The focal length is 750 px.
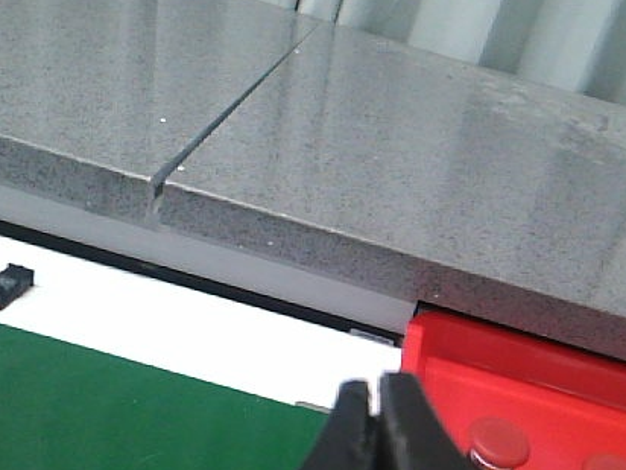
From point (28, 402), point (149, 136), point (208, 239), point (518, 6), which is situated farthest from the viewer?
point (518, 6)

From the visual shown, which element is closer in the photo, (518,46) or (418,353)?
(418,353)

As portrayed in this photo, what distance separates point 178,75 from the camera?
0.79m

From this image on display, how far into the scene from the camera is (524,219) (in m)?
0.68

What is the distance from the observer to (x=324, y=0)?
3.647 ft

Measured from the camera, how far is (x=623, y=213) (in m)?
0.74

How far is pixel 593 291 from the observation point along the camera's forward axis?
1.924 feet

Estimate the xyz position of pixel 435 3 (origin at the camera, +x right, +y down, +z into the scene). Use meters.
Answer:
(0.184, -0.348, 1.118)

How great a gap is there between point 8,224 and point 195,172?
17.0cm

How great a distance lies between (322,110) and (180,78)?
151 millimetres

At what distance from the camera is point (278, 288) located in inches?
24.73

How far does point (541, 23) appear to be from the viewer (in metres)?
1.12

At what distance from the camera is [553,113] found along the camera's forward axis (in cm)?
99.2

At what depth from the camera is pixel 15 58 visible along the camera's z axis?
736mm

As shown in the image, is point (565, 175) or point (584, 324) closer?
point (584, 324)

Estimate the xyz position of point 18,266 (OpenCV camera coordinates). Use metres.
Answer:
(-0.226, 0.025, 0.601)

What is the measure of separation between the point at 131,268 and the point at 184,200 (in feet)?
0.30

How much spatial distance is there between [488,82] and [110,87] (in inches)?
21.47

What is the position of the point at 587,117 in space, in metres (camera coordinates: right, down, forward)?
(0.378, -0.161, 1.007)

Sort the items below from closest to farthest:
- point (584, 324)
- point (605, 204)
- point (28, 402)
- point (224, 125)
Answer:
point (28, 402) → point (584, 324) → point (224, 125) → point (605, 204)

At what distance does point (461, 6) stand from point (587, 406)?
69.3 centimetres

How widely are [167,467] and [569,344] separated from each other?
1.132 ft

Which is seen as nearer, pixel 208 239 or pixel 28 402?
pixel 28 402
